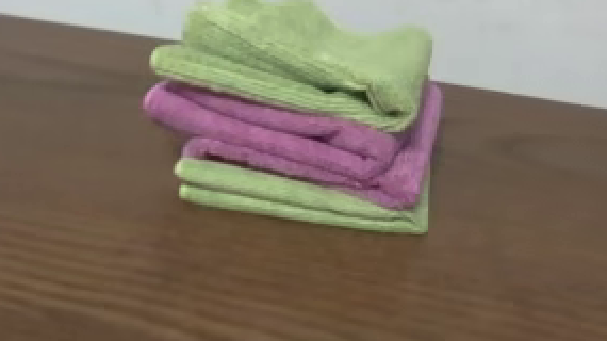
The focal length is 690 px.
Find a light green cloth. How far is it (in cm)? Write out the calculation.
Location: (265, 50)
Edge pixels: (186, 26), (421, 85)
Span in pixels = sqrt((421 - 186)**2 + (85 - 26)**2) = 242 px
Real span ~ 14.0 cm
Depth = focal length * real span / span in pixels = 690 * 14.0 / 242 = 39.9 cm
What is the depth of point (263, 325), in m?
0.345
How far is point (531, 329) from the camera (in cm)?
36.5
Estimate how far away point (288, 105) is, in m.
0.391
